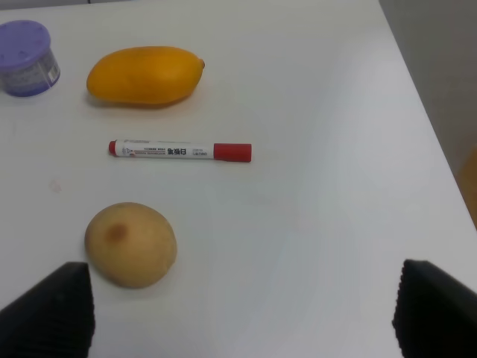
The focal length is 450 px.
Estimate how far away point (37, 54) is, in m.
0.471
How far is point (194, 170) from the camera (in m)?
0.446
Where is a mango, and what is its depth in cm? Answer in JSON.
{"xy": [154, 74], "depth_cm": 45.4}
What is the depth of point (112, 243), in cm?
33.9
